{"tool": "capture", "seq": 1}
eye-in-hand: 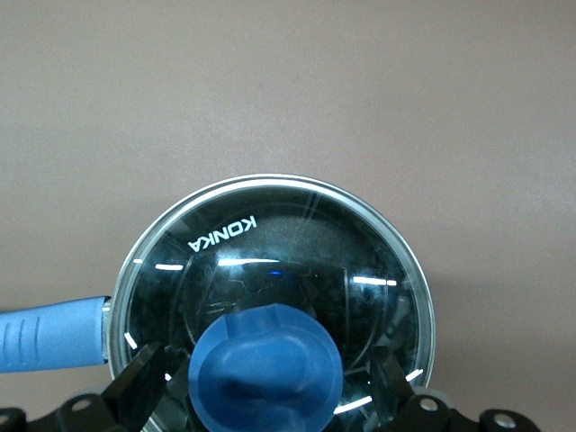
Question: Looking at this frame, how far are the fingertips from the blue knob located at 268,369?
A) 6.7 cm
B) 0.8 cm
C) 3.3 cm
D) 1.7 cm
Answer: C

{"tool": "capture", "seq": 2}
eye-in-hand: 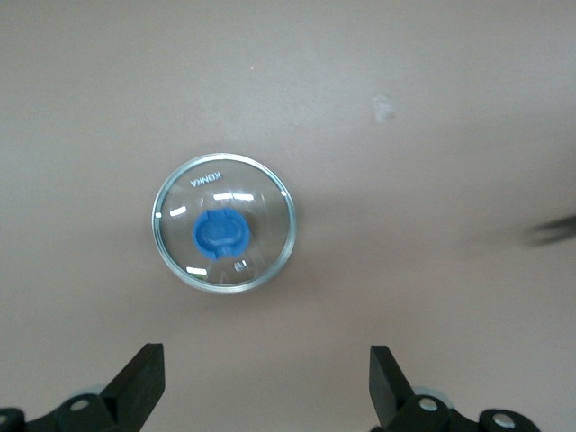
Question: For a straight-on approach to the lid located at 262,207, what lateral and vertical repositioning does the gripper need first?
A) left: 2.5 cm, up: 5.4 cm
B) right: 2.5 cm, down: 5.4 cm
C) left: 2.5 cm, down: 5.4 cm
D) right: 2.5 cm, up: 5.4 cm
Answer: A

